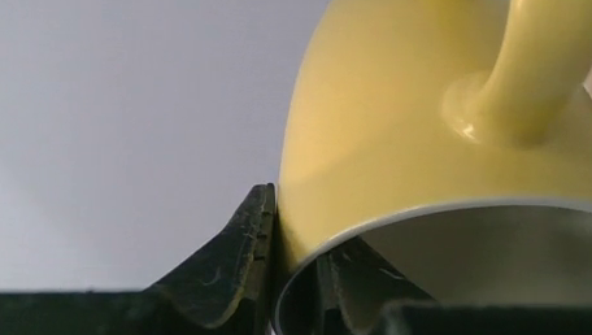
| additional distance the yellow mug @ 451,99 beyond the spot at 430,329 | 0.060 m. |
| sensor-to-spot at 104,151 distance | 0.567 m. |
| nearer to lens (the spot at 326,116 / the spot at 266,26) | The spot at 326,116. |
